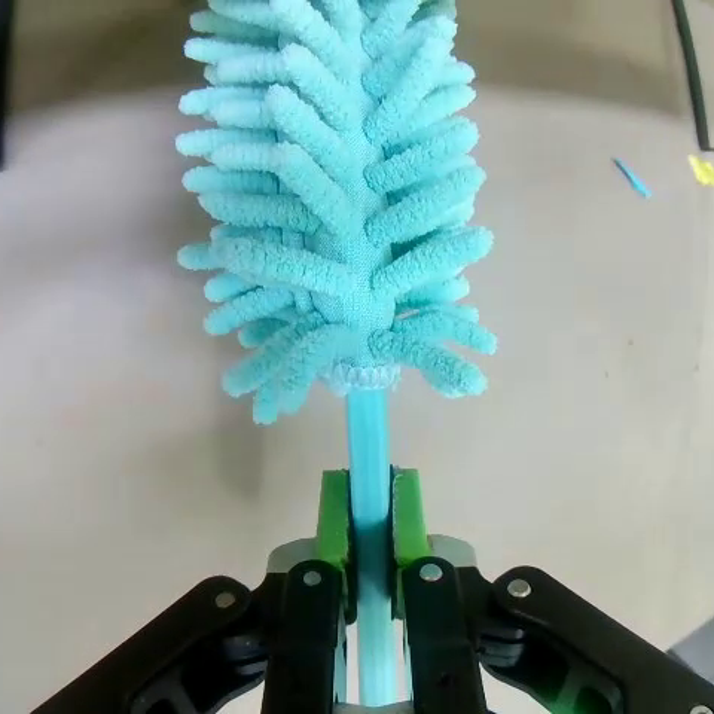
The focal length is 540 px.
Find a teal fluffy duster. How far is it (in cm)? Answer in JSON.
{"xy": [338, 182], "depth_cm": 10.3}
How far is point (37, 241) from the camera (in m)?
0.178
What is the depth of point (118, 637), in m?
0.215
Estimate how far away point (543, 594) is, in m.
0.094
